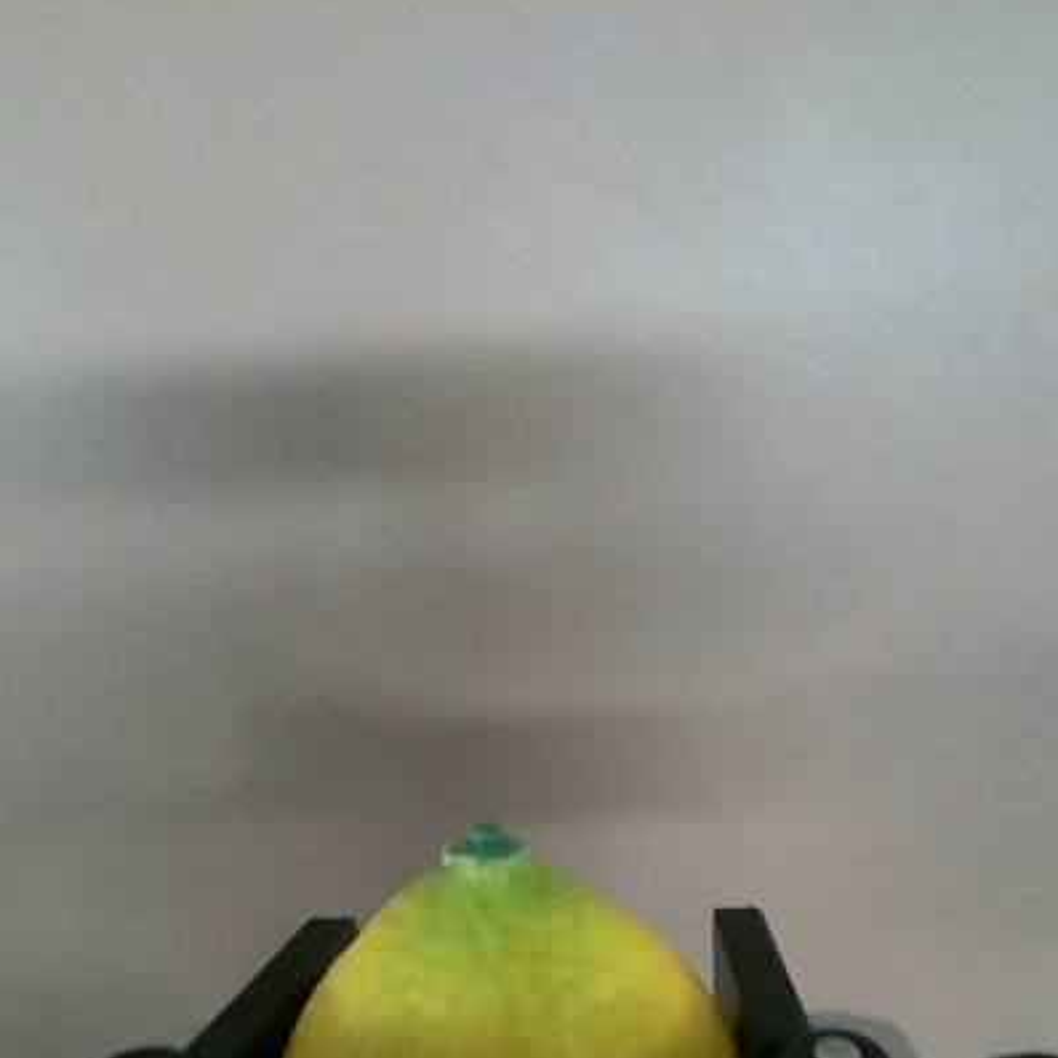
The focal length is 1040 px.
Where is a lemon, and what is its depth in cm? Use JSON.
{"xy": [507, 1048], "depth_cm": 10.8}
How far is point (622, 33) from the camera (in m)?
0.22
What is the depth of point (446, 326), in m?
0.24
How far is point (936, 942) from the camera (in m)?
0.27
